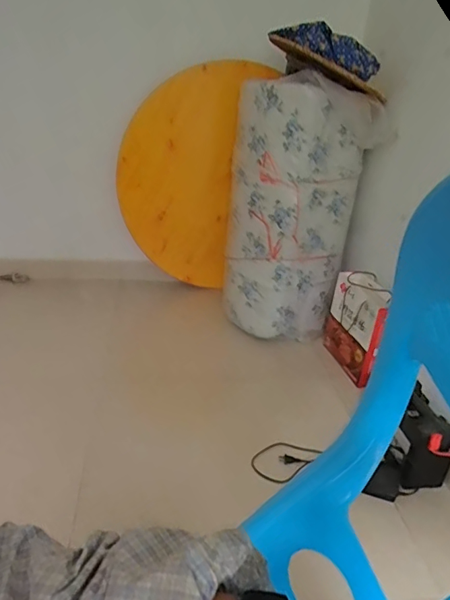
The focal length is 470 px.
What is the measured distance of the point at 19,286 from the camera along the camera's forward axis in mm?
2070

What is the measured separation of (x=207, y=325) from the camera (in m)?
1.906

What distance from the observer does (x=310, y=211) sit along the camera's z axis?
1.647 meters

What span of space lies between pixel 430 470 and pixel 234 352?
80.3cm

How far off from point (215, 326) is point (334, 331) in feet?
1.566

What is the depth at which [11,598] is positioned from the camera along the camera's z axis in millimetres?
201

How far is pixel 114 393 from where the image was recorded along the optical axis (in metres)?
2.073

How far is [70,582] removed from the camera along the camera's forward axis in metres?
0.201

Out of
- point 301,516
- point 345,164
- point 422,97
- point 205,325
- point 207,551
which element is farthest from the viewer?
point 205,325

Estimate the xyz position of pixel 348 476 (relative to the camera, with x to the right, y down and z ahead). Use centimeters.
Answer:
(16.2, 23.2, 61.5)

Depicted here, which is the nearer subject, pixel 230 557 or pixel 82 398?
pixel 230 557

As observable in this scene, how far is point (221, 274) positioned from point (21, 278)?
0.891 m

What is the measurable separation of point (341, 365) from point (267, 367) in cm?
26.8

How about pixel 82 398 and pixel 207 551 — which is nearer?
pixel 207 551

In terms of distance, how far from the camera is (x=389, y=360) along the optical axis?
0.603 m

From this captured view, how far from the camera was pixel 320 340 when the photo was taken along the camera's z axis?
6.064 ft

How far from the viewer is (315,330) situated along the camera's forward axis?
73.00 inches

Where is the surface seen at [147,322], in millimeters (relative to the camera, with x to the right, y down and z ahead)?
(-323, 94, 1962)

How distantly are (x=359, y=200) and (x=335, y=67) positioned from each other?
471 millimetres

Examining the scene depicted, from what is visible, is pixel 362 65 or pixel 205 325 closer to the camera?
pixel 362 65

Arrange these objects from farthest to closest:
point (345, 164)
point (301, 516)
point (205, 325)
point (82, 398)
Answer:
point (82, 398)
point (205, 325)
point (345, 164)
point (301, 516)

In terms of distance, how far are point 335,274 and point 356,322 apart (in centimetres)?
28.6

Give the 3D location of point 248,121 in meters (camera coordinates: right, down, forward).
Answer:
(0.082, -0.614, 1.610)
